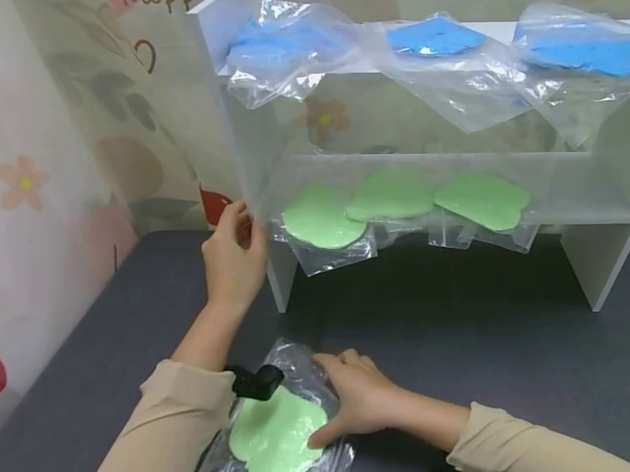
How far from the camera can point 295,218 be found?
0.489 metres

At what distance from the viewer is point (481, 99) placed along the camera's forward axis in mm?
316

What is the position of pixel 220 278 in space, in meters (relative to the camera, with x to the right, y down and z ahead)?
(-0.086, 0.043, 0.451)

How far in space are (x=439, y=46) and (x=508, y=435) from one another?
0.362 m

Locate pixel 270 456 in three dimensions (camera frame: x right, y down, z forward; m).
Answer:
(-0.041, 0.238, 0.467)

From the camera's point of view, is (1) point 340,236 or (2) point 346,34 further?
(1) point 340,236

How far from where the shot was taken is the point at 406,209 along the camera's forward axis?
46.8cm

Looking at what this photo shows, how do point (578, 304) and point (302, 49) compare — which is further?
point (578, 304)

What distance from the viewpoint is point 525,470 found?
34.7 cm

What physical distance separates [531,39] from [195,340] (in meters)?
0.399

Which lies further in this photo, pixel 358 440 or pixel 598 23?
pixel 358 440

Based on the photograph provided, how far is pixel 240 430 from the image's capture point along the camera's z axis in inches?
19.44

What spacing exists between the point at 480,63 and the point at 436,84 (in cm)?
6.2

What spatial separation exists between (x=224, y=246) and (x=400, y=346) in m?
0.247

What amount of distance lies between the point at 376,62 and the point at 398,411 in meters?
0.321

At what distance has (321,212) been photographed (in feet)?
1.609

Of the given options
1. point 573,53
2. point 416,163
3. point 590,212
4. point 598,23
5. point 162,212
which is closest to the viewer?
point 573,53

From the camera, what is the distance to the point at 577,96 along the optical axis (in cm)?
30.8

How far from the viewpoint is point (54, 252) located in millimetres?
598

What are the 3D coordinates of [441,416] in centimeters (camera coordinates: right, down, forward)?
(10.7, 16.9, 38.0)

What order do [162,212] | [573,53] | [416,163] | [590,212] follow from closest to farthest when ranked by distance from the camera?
[573,53], [590,212], [416,163], [162,212]

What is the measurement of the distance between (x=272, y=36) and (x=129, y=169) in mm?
476

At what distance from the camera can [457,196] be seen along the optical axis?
1.558 feet
